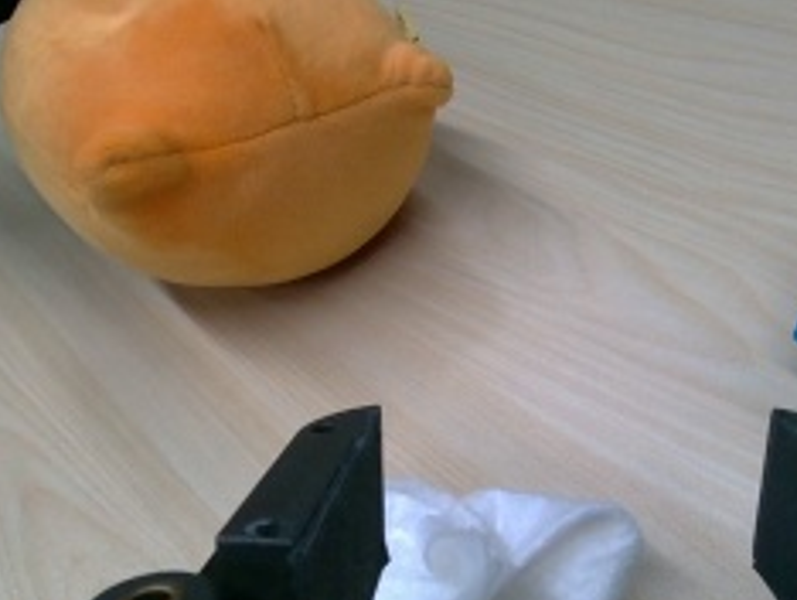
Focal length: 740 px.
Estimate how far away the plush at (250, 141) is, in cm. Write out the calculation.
Real size ≈ 11.7 cm
Edges: (15, 141), (427, 141)
Size in the image = 427 - 15 = 412 px
Depth = focal length · real size / size in the image = 740 · 11.7 / 412 = 21.0 cm
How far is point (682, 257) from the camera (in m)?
0.24
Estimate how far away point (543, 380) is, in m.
0.21
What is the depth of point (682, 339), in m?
0.21
